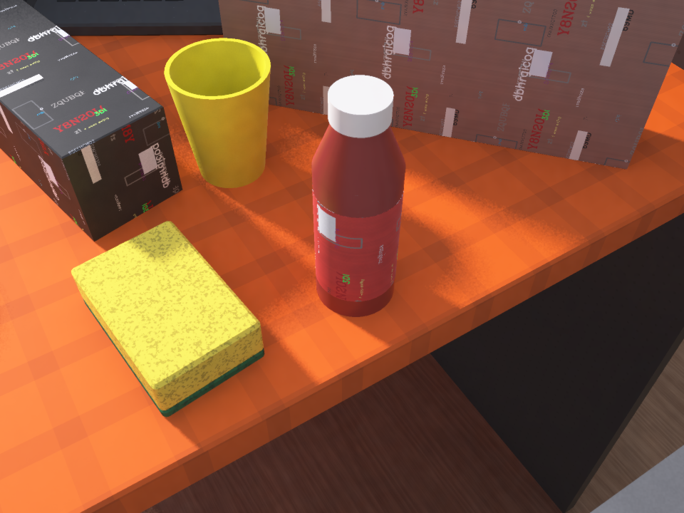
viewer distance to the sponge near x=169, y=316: 37 centimetres
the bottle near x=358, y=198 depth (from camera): 34 centimetres
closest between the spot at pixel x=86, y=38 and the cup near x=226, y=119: the cup near x=226, y=119
